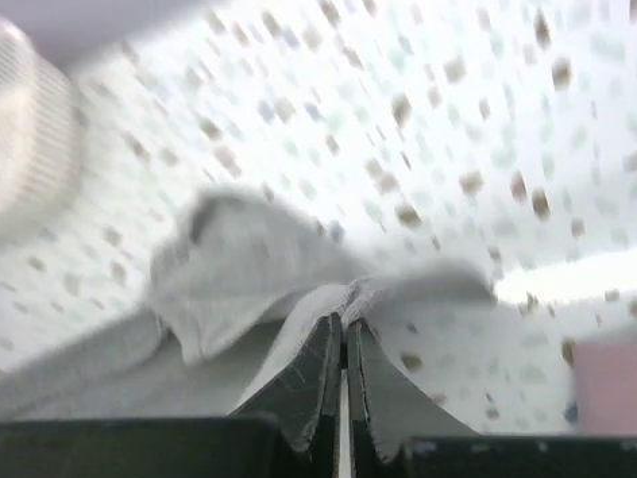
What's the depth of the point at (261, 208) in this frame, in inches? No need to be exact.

It's about 22 inches away.

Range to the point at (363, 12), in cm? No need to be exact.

About 54 centimetres from the camera.

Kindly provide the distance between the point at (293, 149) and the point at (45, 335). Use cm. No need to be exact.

Approximately 39 centimetres.

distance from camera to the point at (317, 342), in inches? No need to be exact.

I'd say 5 inches.

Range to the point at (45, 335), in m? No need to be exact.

Roughly 0.66 metres from the viewpoint.

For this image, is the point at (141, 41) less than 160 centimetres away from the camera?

yes

